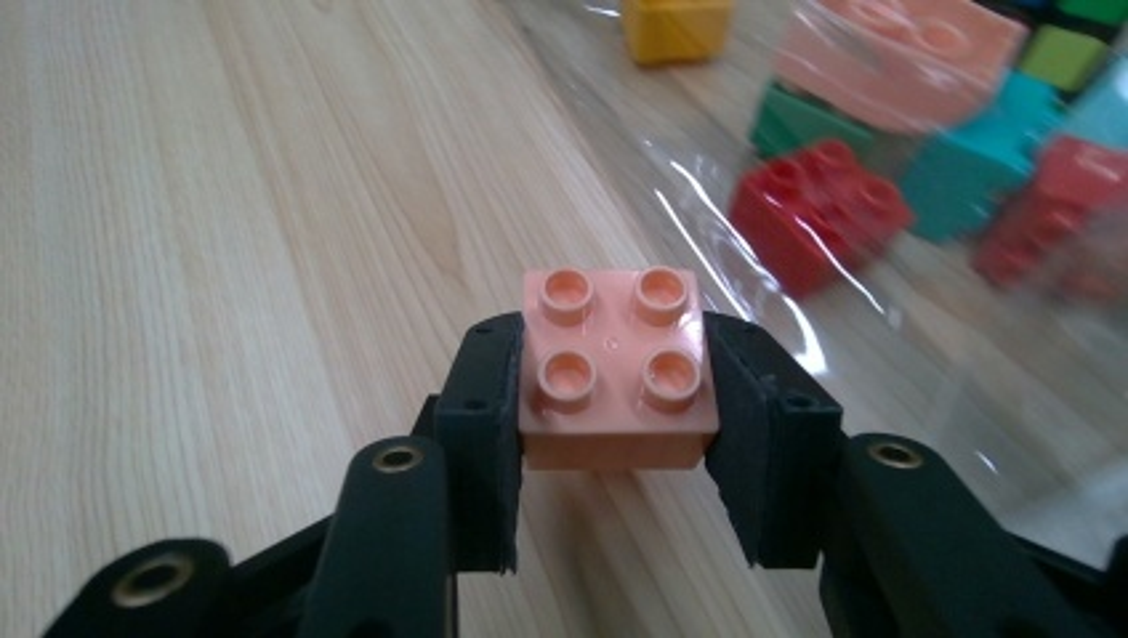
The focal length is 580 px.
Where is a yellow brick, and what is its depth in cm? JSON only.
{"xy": [674, 27], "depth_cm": 18.9}
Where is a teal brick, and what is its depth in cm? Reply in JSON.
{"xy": [967, 166], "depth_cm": 14.1}
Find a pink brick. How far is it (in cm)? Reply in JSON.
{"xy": [613, 368], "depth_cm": 9.0}
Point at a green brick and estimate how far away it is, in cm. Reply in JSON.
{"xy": [796, 120], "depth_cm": 16.0}
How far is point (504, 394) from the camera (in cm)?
7.5
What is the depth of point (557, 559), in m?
0.119
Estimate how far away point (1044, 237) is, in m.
0.141
